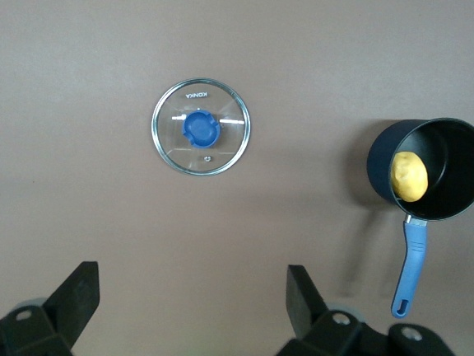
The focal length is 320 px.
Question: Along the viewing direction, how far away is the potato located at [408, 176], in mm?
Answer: 532

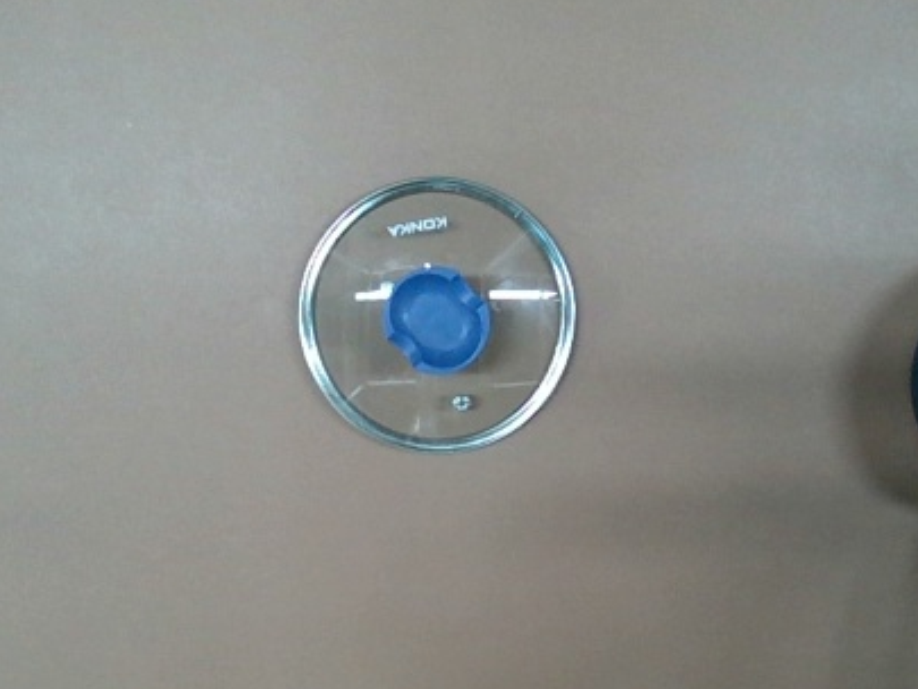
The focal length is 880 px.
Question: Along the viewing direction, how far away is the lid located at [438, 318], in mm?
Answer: 506

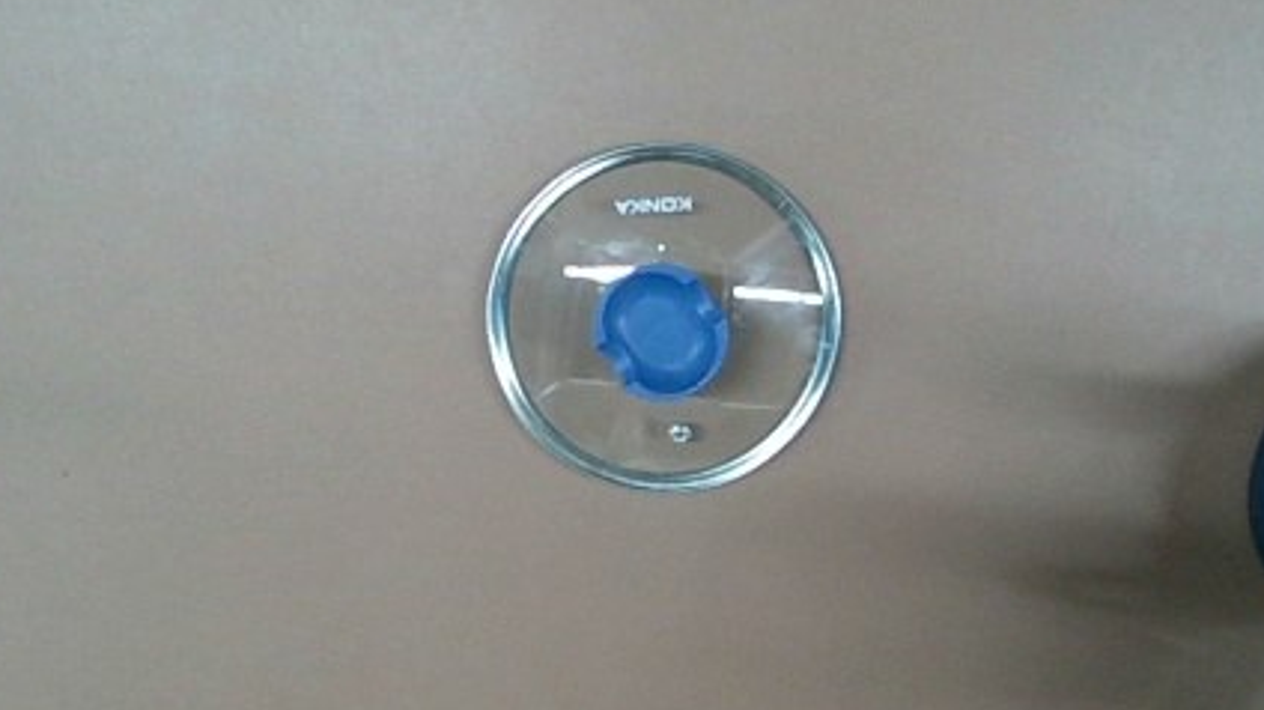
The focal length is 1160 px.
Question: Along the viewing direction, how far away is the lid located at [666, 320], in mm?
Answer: 523

